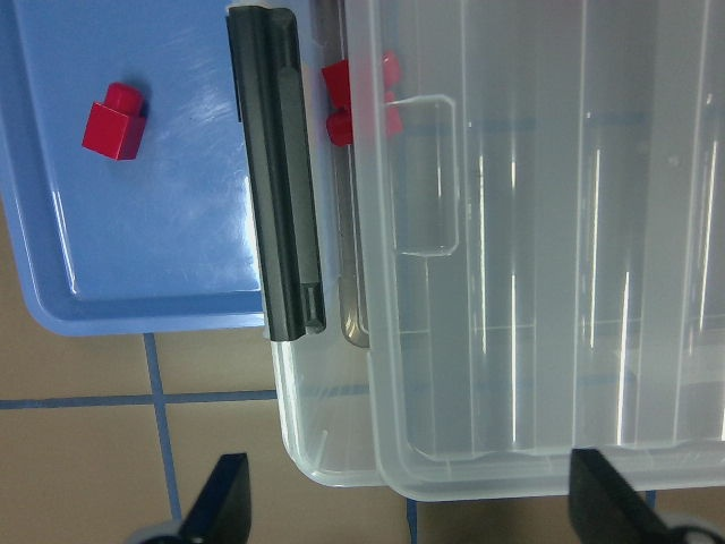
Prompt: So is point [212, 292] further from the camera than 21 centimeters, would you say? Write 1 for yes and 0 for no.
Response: 1

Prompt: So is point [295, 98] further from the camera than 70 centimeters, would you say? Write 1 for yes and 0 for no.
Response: 0

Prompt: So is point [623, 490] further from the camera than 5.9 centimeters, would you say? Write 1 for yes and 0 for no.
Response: 1

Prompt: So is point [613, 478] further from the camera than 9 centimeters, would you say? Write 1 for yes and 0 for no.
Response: 1

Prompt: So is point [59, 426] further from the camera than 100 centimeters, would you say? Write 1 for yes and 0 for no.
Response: 0

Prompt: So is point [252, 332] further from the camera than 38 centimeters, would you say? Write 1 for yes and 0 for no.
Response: 1

